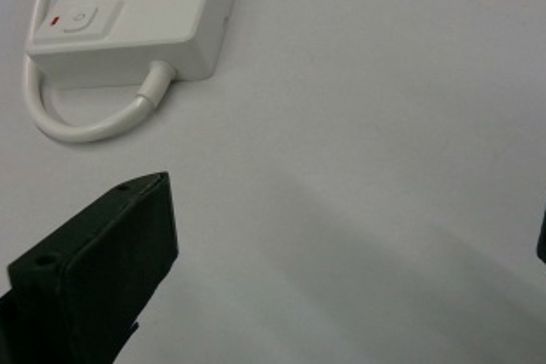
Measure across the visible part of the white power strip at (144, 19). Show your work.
True span ≈ 9.0 cm
Edge pixels: (42, 19), (226, 19)
Span in pixels = 226 − 42 = 184 px
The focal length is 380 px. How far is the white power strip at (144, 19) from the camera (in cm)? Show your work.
Distance from the camera = focal length × true span / span in pixels = 380 × 9.0 / 184 = 18.6 cm
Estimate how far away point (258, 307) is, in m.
0.124
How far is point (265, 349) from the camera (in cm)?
11.7
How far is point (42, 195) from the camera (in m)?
0.161
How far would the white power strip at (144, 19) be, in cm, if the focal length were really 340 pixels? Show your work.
Distance from the camera = focal length × true span / span in pixels = 340 × 9.0 / 184 = 16.6 cm
